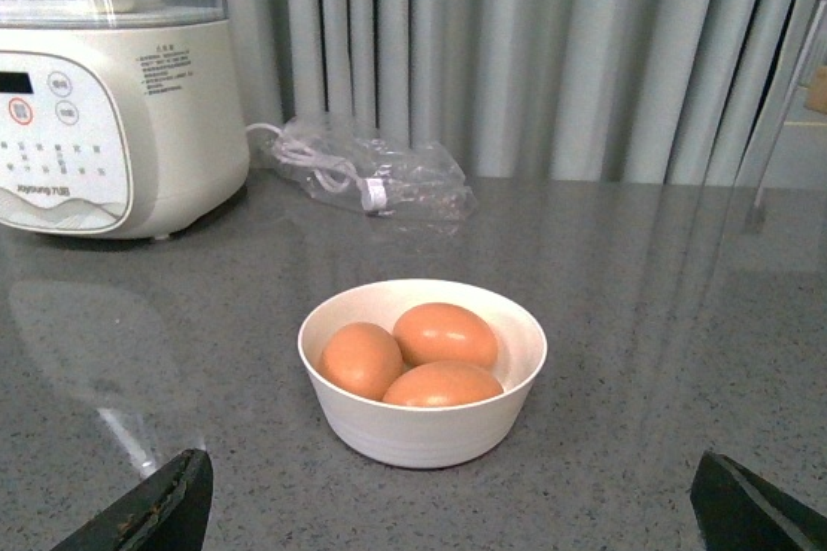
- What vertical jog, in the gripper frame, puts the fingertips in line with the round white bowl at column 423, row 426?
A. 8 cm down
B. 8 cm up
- A.
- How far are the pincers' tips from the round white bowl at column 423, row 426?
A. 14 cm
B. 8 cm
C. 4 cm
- A.
